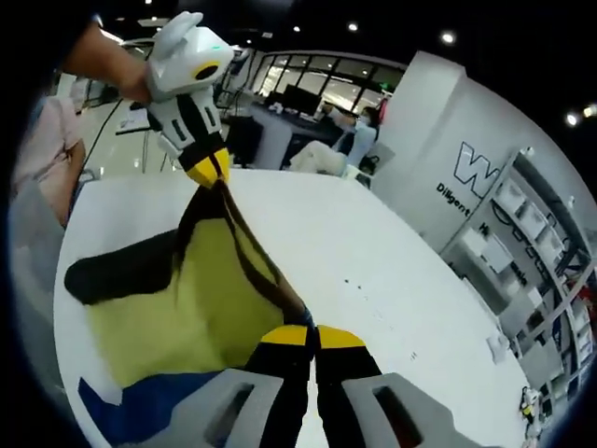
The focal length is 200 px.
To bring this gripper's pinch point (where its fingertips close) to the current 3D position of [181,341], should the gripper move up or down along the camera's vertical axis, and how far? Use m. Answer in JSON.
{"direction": "down", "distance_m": 0.084}

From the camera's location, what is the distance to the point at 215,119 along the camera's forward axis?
0.587ft

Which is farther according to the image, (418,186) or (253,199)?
(418,186)

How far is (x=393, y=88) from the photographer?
246.9 cm

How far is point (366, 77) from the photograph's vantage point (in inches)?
108.05

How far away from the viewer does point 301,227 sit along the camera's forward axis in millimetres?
491

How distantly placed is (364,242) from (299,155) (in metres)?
1.66

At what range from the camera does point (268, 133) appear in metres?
2.13

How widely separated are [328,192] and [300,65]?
5.17 m

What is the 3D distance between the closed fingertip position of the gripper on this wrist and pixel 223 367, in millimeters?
171

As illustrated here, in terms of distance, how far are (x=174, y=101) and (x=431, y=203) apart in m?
2.58

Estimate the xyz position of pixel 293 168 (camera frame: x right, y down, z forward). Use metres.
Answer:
(-0.176, -0.700, 2.054)

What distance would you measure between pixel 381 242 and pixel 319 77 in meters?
4.56

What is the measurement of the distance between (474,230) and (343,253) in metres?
1.70

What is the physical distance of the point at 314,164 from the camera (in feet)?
6.35

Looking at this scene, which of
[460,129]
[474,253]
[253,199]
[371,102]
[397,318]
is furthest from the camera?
[371,102]

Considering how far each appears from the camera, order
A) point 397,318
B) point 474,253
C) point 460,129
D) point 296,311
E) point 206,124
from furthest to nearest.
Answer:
point 460,129 → point 474,253 → point 397,318 → point 206,124 → point 296,311

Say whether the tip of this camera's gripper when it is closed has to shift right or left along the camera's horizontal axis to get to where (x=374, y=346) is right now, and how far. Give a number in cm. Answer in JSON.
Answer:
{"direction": "right", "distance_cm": 10.7}

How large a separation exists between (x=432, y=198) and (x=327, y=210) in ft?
6.88

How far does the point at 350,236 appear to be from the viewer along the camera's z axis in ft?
1.81

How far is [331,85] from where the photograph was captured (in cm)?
330.9

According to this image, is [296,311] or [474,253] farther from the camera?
[474,253]

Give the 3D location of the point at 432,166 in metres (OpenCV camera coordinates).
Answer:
(1.520, -0.825, 2.007)

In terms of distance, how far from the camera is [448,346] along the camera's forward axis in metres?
0.36

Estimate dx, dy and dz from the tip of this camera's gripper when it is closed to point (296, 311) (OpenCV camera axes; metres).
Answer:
(-0.020, -0.006, -0.009)

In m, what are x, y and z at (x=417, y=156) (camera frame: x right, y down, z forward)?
(1.271, -0.907, 1.957)

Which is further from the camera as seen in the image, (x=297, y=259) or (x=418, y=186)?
(x=418, y=186)
